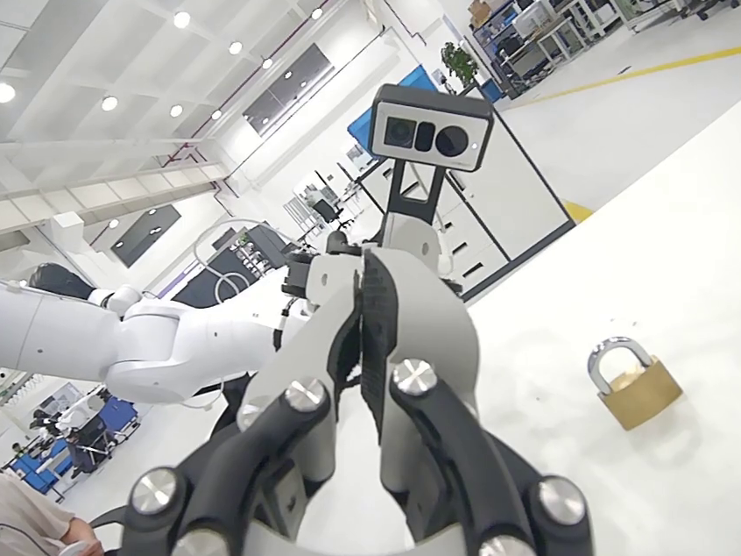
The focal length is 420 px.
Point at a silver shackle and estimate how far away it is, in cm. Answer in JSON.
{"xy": [607, 346], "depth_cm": 27.8}
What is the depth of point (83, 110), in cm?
469.4
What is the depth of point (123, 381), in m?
0.472
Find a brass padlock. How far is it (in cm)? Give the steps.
Location: (642, 391)
Edges: (601, 400), (654, 358)
Apparent span = sqrt((654 - 601)^2 + (400 - 358)^2) = 68 px
Physical span: about 4.3 cm
Depth = focal length * physical span / apparent span = 420 * 4.3 / 68 = 26.6 cm
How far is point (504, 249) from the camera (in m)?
1.896
